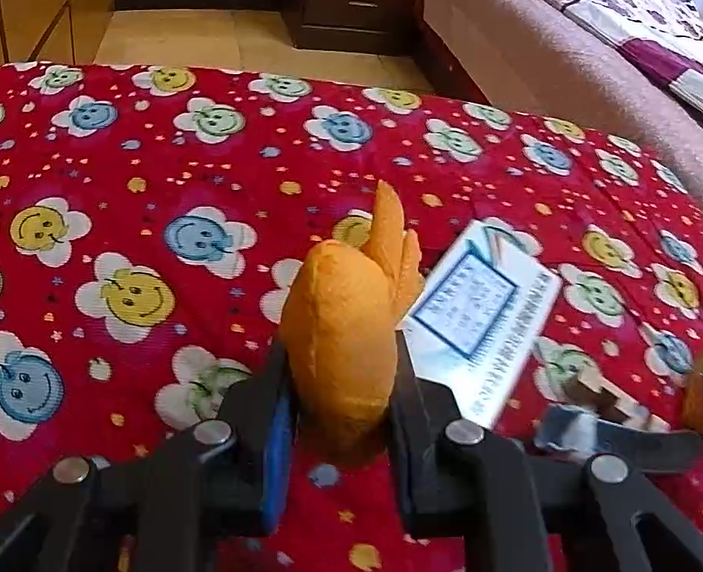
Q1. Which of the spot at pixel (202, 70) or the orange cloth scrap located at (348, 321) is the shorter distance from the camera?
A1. the orange cloth scrap located at (348, 321)

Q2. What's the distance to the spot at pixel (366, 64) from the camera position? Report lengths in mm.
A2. 1491 mm

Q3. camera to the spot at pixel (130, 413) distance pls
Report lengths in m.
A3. 0.143 m

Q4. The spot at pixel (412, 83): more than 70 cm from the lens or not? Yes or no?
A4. yes

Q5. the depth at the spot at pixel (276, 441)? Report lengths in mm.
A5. 84 mm

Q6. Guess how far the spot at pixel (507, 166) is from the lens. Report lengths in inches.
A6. 11.0 in

